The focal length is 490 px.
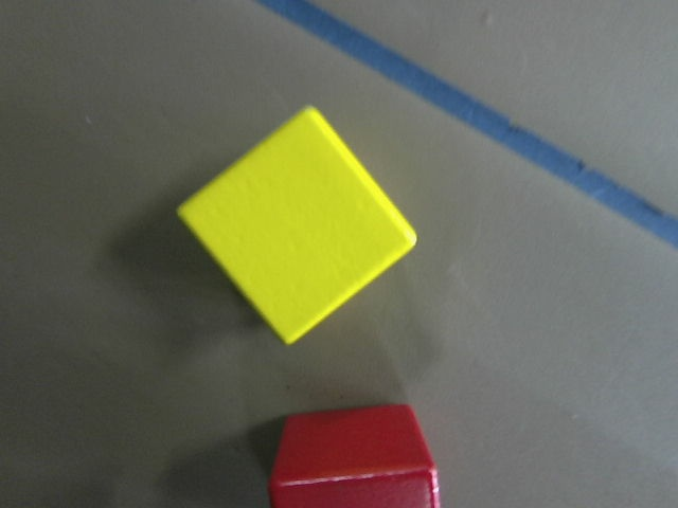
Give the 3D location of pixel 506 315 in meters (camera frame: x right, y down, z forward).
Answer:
(0.064, 0.023, 0.190)

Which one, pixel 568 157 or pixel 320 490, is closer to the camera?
pixel 320 490

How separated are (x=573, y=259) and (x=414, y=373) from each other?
0.245 ft

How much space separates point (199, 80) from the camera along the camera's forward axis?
18.2 centimetres

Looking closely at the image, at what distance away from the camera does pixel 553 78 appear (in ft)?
0.603

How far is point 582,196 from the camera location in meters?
0.187

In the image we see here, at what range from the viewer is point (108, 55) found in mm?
181

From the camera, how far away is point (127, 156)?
0.603ft

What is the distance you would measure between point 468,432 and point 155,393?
0.123 meters

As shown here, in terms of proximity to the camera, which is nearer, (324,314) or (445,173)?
(324,314)

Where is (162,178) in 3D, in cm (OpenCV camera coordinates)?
(-6.6, -2.9, 18.5)

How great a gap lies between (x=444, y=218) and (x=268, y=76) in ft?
0.277

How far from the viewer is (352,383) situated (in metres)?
0.191

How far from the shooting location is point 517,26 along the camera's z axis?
18.2 centimetres

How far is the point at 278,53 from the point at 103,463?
6.74 inches

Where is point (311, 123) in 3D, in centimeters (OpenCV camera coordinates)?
(-0.8, -3.7, 13.7)

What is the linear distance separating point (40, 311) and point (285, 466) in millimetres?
112

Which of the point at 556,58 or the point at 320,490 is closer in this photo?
the point at 320,490

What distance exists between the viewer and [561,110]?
0.185 m

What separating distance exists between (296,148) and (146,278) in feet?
0.288

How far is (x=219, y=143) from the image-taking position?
7.24 inches
